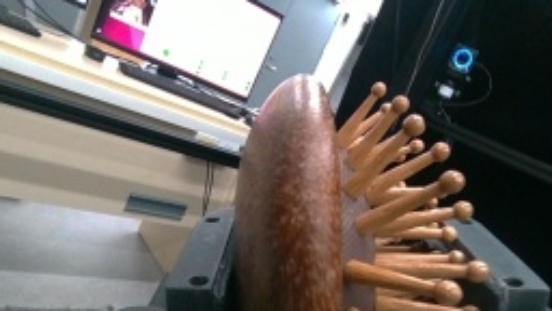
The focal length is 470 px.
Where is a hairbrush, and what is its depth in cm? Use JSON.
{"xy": [292, 284], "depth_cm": 7.3}
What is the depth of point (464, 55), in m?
1.422
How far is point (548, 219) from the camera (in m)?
1.206
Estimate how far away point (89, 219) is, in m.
2.112
